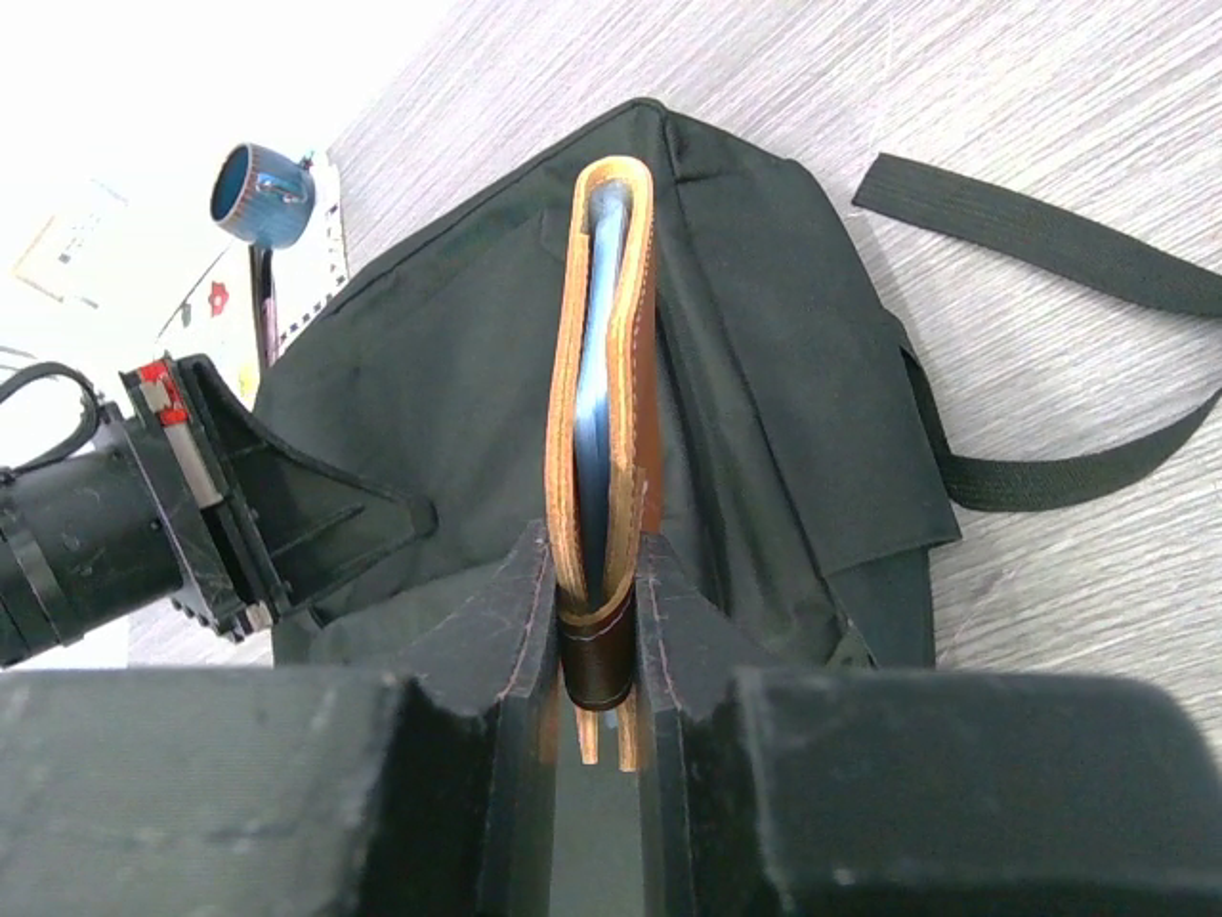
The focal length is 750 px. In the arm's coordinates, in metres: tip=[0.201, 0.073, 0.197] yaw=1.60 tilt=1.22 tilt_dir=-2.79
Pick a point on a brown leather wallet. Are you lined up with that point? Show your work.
Brown leather wallet: at (596, 621)
Where the gripper would land if lowered vertically: (854, 581)
Error right in the picture ≈ 0.020 m, after correcting for the viewing angle (in raw pixels, the point is left of the landing spot)
Error up in the picture ≈ -0.015 m
Picture right, in the arm's axes = (cos(yaw), sin(yaw)) = (cos(1.60), sin(1.60)) = (-0.029, 1.000)
Picture up, in the arm's axes = (-sin(yaw), cos(yaw)) = (-1.000, -0.029)
Move = error right · picture right + error up · picture up = 0.020 · (-0.029, 1.000) + (-0.015) · (-1.000, -0.029) = (0.014, 0.020) m
Goal = tip + move = (0.201, 0.073) + (0.014, 0.020) = (0.215, 0.093) m
Length of the move = √(0.014² + 0.020²) = 0.024 m
Lined up (within 0.02 m)? 0.024 ≥ 0.02, so no
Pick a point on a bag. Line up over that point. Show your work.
Bag: at (812, 467)
Where the gripper would land if lowered vertically: (854, 581)
Error right in the picture ≈ -0.014 m
Error up in the picture ≈ 0.040 m
Picture right, in the arm's axes = (cos(yaw), sin(yaw)) = (cos(1.60), sin(1.60)) = (-0.029, 1.000)
Picture up, in the arm's axes = (-sin(yaw), cos(yaw)) = (-1.000, -0.029)
Move = error right · picture right + error up · picture up = -0.014 · (-0.029, 1.000) + 0.040 · (-1.000, -0.029) = (-0.040, -0.015) m
Goal = tip + move = (0.201, 0.073) + (-0.040, -0.015) = (0.161, 0.058) m
Length of the move = √((-0.040)² + (-0.015)²) = 0.043 m
Lined up before the move (within 0.02 m)? 0.043 ≥ 0.02, so no
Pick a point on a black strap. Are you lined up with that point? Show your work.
Black strap: at (944, 201)
Where the gripper would land if lowered vertically: (854, 581)
Error right in the picture ≈ 0.024 m
Error up in the picture ≈ 0.159 m
Picture right, in the arm's axes = (cos(yaw), sin(yaw)) = (cos(1.60), sin(1.60)) = (-0.029, 1.000)
Picture up, in the arm's axes = (-sin(yaw), cos(yaw)) = (-1.000, -0.029)
Move = error right · picture right + error up · picture up = 0.024 · (-0.029, 1.000) + 0.159 · (-1.000, -0.029) = (-0.160, 0.019) m
Goal = tip + move = (0.201, 0.073) + (-0.160, 0.019) = (0.041, 0.092) m
Length of the move = √((-0.160)² + 0.019²) = 0.161 m
Lined up (within 0.02 m)? 0.161 ≥ 0.02, so no
